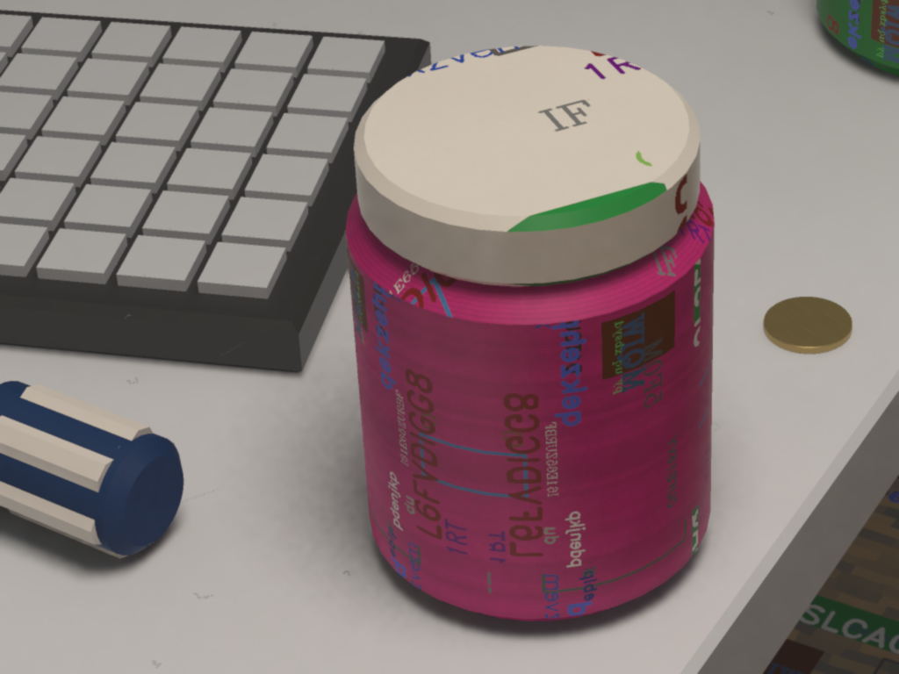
Is the spot at x=880, y=263 less than 1000 mm from the camera? True or false?
true
Work out whether the jar at x=534, y=330 or the spot at x=16, y=533 is the more distant one.
the spot at x=16, y=533
Can you tell how far the coin at x=808, y=325 is from the camera?
597 mm
